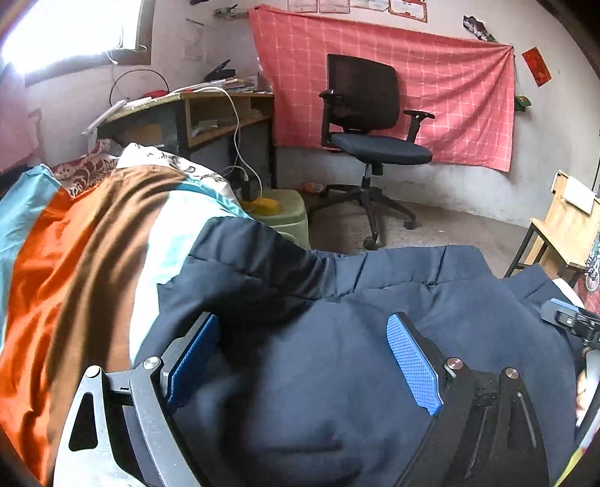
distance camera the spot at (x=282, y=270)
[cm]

It's roughly 15.5 cm from the lens.

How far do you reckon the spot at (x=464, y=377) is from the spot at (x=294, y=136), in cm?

Somewhere around 150.0 cm.

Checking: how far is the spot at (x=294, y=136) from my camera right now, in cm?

About 136.2 cm.

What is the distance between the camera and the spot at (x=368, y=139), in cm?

103.6 cm.

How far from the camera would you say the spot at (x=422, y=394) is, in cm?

Its depth is about 6.2 cm.

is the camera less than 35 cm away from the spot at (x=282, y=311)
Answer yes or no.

yes

